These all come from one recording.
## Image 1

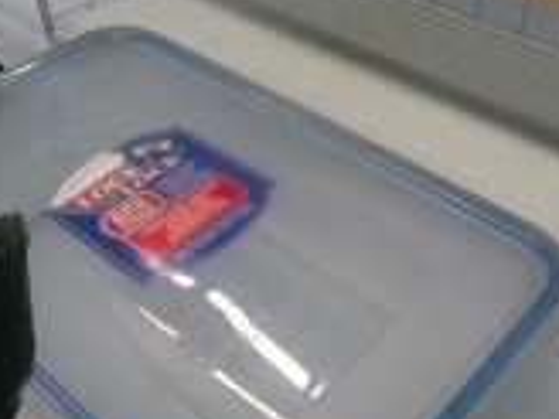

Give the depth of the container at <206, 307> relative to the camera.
18.0 cm

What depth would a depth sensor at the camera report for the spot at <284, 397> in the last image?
16.3 cm

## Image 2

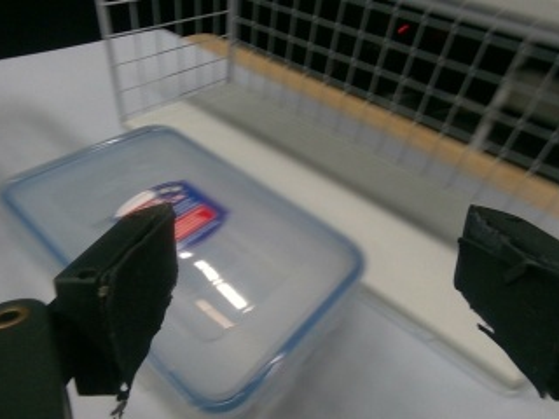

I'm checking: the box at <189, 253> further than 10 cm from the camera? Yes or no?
Yes

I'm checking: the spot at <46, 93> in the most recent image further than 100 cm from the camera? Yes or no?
No

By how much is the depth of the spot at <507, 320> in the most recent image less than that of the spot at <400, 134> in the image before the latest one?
24.2 cm

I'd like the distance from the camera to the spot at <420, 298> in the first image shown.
18.5 cm

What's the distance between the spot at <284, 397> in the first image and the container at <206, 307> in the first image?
3.1 cm

